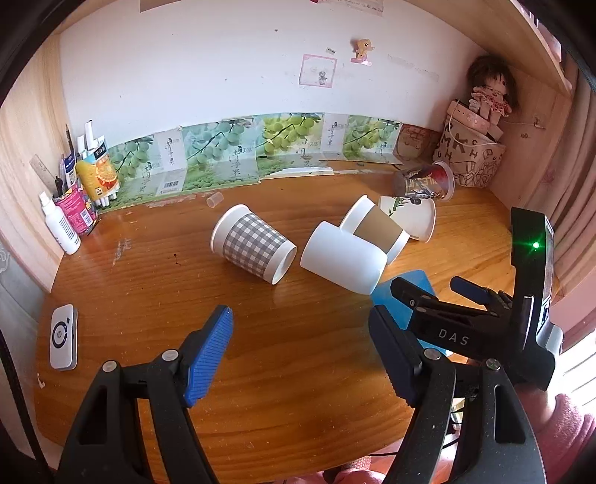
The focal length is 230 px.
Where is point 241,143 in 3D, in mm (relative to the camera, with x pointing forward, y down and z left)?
(441, -226, 121)

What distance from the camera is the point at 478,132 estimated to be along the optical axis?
0.387 metres

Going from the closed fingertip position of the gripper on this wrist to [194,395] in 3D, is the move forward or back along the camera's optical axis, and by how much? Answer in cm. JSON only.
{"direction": "back", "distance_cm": 6.9}

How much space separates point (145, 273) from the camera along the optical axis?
0.264m

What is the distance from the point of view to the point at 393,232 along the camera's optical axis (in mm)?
271

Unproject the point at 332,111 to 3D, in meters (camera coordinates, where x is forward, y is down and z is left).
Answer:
(0.433, -0.300, -0.073)

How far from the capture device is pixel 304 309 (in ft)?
0.831

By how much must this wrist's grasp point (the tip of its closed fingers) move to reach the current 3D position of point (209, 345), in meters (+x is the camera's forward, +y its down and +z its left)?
(-0.051, 0.003, 0.035)

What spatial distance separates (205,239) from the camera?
12.27 inches

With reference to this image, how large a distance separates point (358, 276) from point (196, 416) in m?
0.226

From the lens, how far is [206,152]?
1.419ft

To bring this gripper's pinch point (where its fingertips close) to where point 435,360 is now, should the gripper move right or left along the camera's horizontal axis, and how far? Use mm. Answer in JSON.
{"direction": "right", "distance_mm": 50}

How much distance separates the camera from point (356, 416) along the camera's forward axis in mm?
176

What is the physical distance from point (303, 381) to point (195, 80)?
0.500 m

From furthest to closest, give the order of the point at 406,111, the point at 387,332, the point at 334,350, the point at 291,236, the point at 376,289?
the point at 406,111 → the point at 291,236 → the point at 376,289 → the point at 334,350 → the point at 387,332

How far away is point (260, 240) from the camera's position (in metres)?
0.240

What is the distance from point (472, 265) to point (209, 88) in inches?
22.71

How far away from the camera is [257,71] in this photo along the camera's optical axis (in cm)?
33.1

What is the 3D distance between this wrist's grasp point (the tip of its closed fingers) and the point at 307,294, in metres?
0.138

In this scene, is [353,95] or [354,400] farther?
[353,95]

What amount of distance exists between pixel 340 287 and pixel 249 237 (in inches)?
4.94

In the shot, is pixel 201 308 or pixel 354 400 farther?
pixel 201 308

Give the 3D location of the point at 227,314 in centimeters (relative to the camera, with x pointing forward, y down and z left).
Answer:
(10.4, 3.2, 3.5)

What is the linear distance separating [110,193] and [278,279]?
394 millimetres

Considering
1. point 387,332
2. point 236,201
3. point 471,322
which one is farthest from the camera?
point 236,201

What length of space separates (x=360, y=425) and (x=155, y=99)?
588mm

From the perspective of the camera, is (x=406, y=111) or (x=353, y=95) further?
(x=406, y=111)
